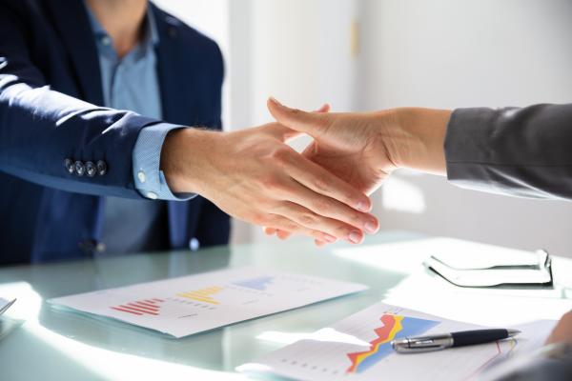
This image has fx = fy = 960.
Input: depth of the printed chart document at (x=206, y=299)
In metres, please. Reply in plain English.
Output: In this image, the depth of the printed chart document at (x=206, y=299) is roughly 0.967 metres.
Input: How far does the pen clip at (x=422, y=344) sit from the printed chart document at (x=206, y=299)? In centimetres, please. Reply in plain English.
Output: The distance separating the printed chart document at (x=206, y=299) and the pen clip at (x=422, y=344) is roughly 26.0 centimetres.
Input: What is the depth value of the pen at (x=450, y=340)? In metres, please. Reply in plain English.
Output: From the lens, the pen at (x=450, y=340) is about 0.796 metres away.
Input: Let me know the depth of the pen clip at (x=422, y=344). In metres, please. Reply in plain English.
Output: In this image, the depth of the pen clip at (x=422, y=344) is roughly 0.793 metres.
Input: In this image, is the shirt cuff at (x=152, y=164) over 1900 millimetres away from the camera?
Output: No
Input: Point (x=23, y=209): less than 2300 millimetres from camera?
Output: Yes
